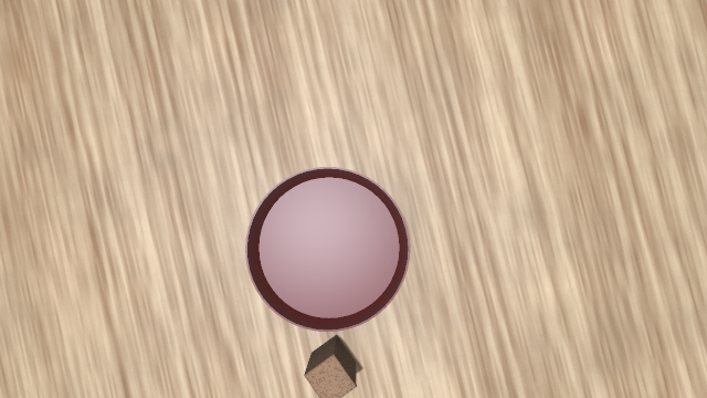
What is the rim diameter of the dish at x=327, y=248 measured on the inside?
Approx. 4 inches
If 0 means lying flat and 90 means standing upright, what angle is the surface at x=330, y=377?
Approx. 0 degrees
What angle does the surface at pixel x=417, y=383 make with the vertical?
Approx. 90 degrees
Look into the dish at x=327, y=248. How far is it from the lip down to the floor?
Approx. 1 inch
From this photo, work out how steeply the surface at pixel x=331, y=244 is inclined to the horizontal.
Approx. 0 degrees
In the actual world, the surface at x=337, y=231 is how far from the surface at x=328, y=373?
Approx. 4 inches
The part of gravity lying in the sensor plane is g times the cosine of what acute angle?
Approx. 88 degrees
